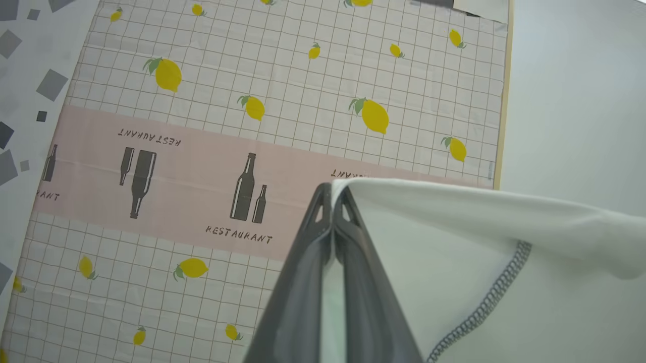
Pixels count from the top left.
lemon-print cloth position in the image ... (282,75)
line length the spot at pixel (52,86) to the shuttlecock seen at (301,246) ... No shuttlecock in view
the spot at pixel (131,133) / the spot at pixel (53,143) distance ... 242 mm
